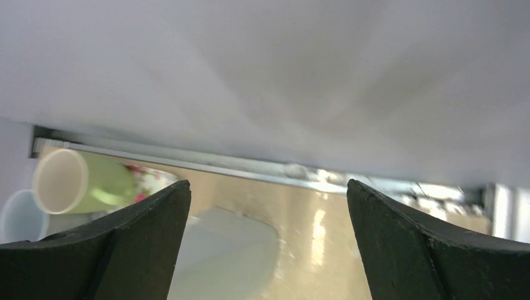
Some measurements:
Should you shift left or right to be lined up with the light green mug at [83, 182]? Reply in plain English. For alignment with the light green mug at [83, 182], the direction of travel is left.
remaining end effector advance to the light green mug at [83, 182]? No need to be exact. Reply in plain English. Along the tool axis, the light green mug at [83, 182] sits beyond the tool tip by 5 in.
